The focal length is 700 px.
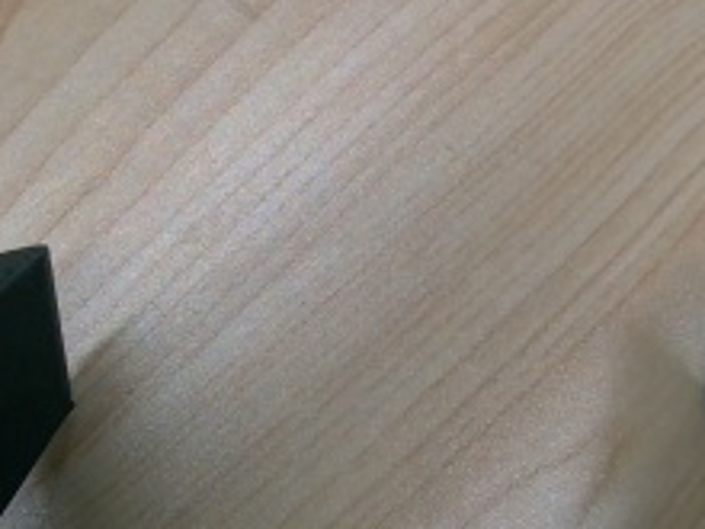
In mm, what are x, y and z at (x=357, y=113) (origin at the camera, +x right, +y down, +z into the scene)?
(1, -25, 117)

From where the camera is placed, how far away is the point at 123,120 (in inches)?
4.54

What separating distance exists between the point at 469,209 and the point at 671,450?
0.045m

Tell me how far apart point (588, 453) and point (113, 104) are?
3.63 inches

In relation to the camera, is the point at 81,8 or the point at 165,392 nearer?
the point at 165,392

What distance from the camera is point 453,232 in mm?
108

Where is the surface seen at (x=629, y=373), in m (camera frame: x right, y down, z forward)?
(0.039, 0.016, 0.100)

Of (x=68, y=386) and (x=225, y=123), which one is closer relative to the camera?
(x=68, y=386)

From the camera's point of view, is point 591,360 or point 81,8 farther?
point 81,8

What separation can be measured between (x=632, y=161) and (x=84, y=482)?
0.316ft

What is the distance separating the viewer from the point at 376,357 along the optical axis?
100 mm

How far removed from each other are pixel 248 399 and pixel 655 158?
0.250 feet

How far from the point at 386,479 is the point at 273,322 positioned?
0.089 feet

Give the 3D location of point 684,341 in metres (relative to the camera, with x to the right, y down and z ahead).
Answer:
(0.048, 0.011, 0.102)

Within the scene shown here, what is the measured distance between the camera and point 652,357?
101 mm

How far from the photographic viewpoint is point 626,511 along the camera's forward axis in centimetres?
9.2

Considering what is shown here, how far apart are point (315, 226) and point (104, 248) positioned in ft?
0.107

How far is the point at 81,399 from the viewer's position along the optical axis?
0.096 m

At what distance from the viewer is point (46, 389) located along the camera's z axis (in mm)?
81

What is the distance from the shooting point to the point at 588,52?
12.4 cm

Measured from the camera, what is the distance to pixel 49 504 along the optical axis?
9.0 cm
